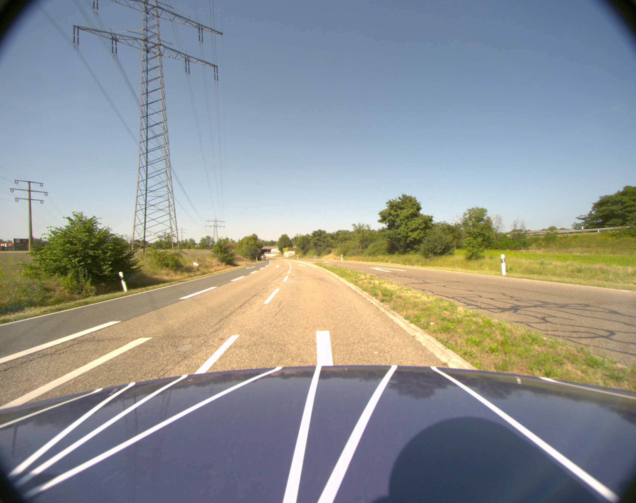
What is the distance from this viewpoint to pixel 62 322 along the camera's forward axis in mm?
6335

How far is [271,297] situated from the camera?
29.2 feet

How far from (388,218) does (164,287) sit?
81.6ft

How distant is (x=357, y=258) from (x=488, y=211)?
81.9 ft

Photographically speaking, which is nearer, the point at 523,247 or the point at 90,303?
the point at 90,303

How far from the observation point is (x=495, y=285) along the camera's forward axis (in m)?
10.2

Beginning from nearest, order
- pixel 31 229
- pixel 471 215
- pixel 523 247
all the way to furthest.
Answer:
pixel 471 215 < pixel 523 247 < pixel 31 229

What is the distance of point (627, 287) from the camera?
895cm

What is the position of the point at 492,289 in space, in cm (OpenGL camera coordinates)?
(721, -147, -931)

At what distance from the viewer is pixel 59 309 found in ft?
26.3

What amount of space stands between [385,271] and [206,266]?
2166 centimetres

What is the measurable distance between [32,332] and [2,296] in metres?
5.35

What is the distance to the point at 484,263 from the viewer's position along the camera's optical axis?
17.2 metres

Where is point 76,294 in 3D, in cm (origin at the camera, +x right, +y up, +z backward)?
(-1157, -193, -1065)

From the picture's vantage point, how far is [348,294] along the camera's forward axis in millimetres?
8947

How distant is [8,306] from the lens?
26.2 ft

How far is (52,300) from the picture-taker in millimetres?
9377

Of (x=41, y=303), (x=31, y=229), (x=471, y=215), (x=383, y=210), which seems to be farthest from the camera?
(x=31, y=229)

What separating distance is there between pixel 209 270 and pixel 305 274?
13527mm

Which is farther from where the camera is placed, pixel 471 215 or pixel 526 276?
pixel 471 215

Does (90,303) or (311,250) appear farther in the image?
(311,250)

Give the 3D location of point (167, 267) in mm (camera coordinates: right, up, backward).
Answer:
(-13821, -1200, -20301)

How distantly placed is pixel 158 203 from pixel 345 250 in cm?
3702
